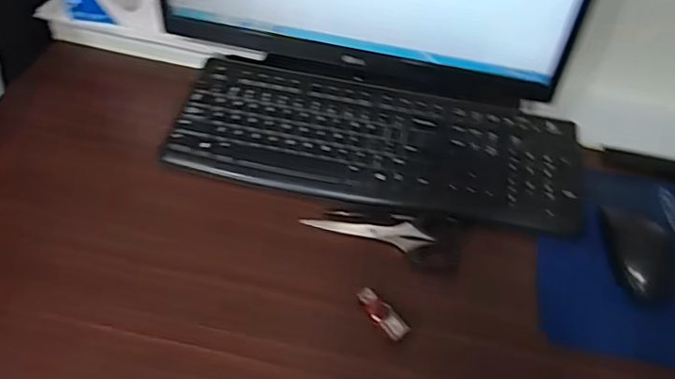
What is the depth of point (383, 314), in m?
0.478
